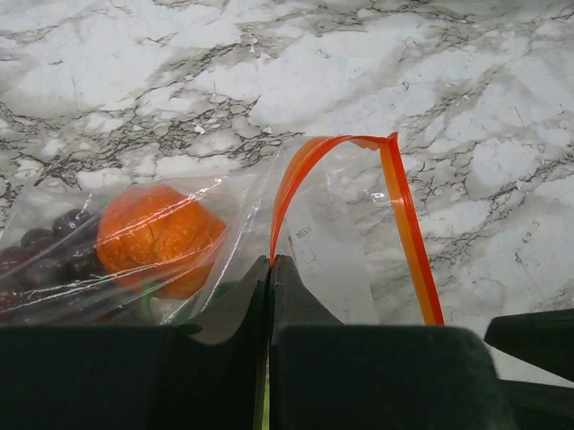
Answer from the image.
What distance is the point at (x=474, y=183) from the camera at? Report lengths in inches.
11.9 in
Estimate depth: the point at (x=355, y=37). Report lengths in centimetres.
31.5 cm
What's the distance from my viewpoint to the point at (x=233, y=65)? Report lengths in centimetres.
29.6 cm
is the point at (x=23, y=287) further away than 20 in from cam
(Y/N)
N
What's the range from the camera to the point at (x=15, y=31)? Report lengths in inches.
11.1 in
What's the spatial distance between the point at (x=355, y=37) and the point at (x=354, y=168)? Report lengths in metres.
0.125 m
